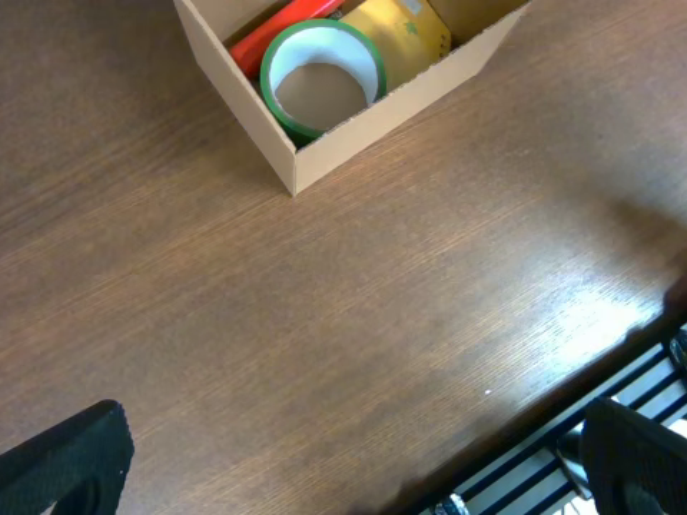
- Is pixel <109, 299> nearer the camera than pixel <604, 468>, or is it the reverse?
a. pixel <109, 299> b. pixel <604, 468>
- b
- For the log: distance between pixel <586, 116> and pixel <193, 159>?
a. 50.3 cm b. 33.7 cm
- b
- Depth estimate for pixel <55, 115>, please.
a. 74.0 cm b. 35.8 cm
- b
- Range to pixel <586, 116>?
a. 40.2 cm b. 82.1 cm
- a
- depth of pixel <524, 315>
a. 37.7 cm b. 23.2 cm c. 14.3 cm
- a
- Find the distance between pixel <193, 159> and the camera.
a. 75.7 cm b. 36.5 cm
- b
